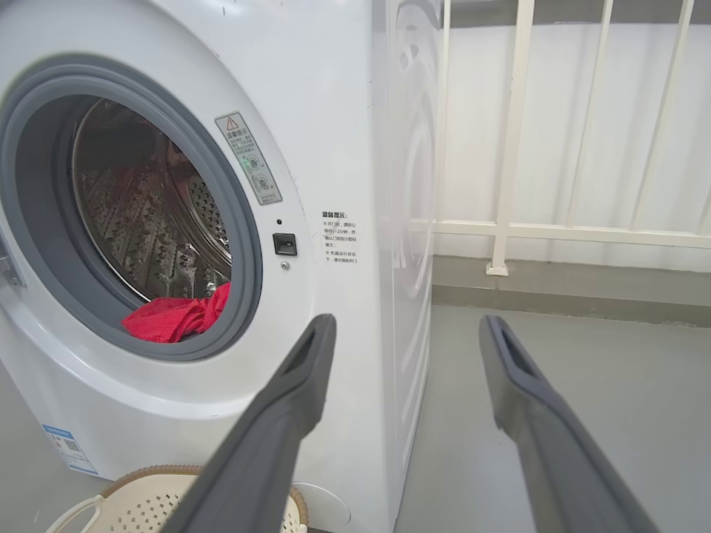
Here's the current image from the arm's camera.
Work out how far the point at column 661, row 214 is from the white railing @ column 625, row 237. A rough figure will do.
~13 centimeters
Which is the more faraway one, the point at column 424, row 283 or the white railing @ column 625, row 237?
The white railing @ column 625, row 237
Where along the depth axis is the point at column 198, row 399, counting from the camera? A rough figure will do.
~48 centimeters
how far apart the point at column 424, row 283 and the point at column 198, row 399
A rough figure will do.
~37 centimeters
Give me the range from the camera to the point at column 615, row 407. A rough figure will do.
~67 centimeters
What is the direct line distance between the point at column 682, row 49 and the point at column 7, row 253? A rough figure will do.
~132 centimeters
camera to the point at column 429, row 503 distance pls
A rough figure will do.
~55 centimeters
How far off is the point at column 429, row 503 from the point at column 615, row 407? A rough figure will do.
~43 centimeters
